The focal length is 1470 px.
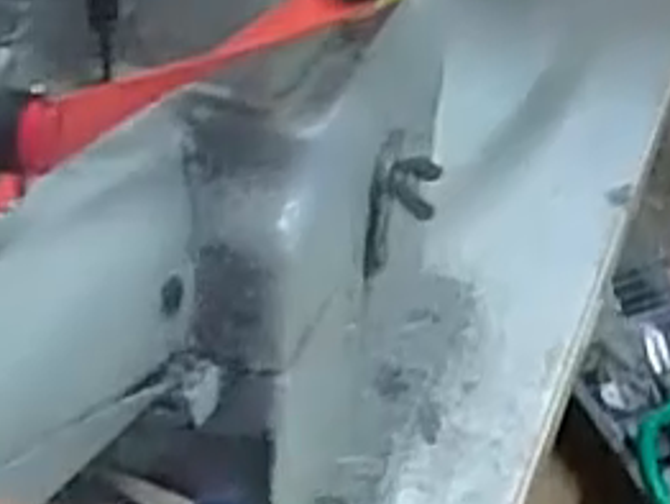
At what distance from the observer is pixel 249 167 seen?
44.7 centimetres

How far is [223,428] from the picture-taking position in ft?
1.565

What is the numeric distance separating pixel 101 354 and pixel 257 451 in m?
0.086

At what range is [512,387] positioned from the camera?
2.032 feet

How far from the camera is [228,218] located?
0.446 metres

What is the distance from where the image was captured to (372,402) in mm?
583

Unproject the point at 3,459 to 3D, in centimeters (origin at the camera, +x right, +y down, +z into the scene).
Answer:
(-8.5, 5.3, 37.8)

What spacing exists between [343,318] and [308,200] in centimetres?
8.9

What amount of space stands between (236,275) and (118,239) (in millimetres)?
41

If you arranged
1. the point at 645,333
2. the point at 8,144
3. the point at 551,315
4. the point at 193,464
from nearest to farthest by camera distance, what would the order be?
the point at 8,144 < the point at 193,464 < the point at 551,315 < the point at 645,333

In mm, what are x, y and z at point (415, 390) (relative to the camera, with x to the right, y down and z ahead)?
(33, 57, 601)

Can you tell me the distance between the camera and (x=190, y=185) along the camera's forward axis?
450 millimetres

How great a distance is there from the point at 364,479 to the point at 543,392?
10.2 cm

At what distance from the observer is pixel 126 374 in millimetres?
427

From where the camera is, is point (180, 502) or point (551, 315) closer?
point (180, 502)

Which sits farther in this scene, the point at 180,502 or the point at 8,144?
the point at 180,502

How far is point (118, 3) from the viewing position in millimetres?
430

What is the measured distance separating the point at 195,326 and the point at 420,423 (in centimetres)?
16.0

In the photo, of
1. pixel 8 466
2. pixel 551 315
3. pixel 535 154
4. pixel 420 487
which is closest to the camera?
pixel 8 466

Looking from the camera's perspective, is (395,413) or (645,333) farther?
(645,333)

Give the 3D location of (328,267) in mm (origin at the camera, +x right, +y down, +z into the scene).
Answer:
(-2, 5, 488)

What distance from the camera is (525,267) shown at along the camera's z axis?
691mm
